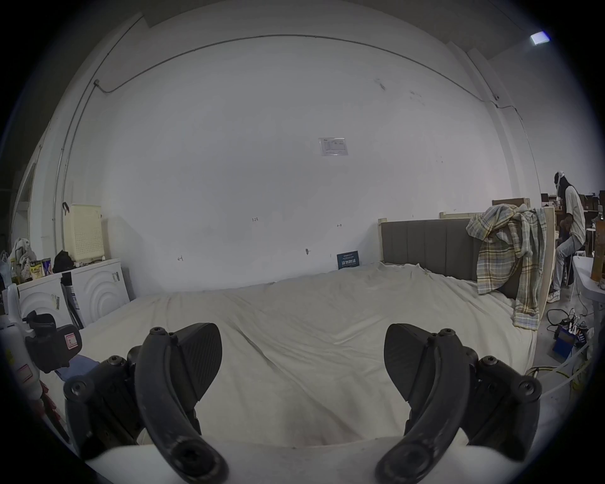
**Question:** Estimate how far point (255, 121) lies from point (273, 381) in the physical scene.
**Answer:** ~61.7 in

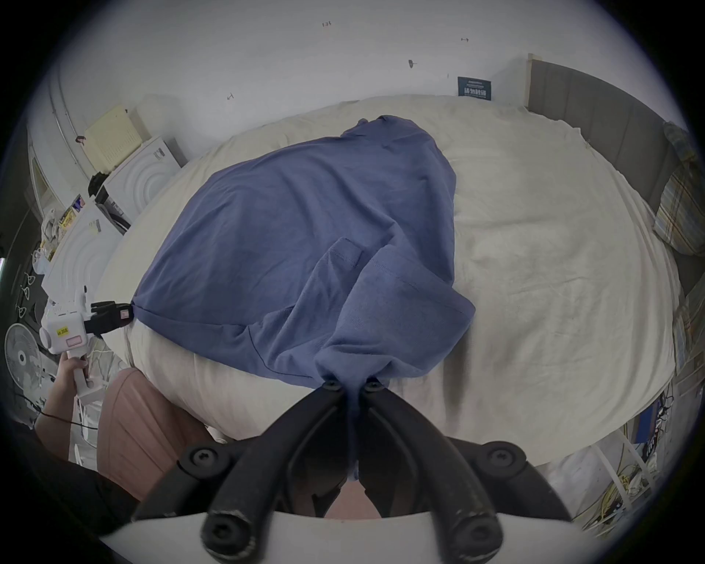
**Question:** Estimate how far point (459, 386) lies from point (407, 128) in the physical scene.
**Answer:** ~15.9 in

